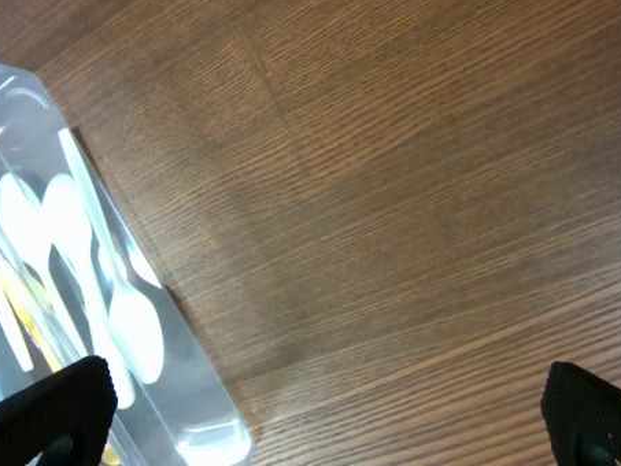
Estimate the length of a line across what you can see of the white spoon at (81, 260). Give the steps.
Actual size ≈ 15.4 cm
Endpoints: (51, 180), (134, 397)
Size in pixels = √((134 − 51)² + (397 − 180)²) = 232 px
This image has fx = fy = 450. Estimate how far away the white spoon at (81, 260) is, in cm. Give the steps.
Depth = focal length × actual size ÷ size in pixels = 450 × 15.4 ÷ 232 = 29.9 cm
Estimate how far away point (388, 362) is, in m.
0.266
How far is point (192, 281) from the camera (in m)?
0.281
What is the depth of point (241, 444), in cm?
29.4
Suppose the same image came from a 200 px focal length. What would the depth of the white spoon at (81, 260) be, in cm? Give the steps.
Depth = focal length × actual size ÷ size in pixels = 200 × 15.4 ÷ 232 = 13.3 cm
